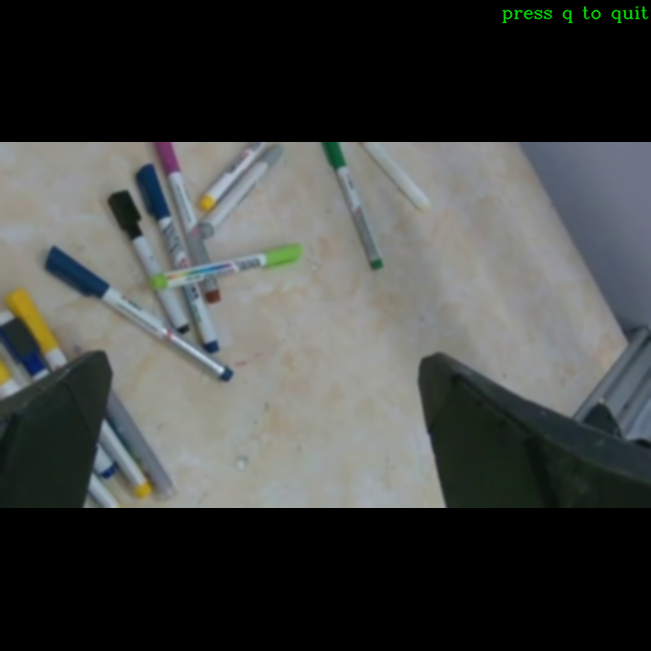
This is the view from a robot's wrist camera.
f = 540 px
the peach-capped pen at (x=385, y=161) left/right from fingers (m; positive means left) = -0.119
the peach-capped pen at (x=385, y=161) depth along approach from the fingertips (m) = 0.370
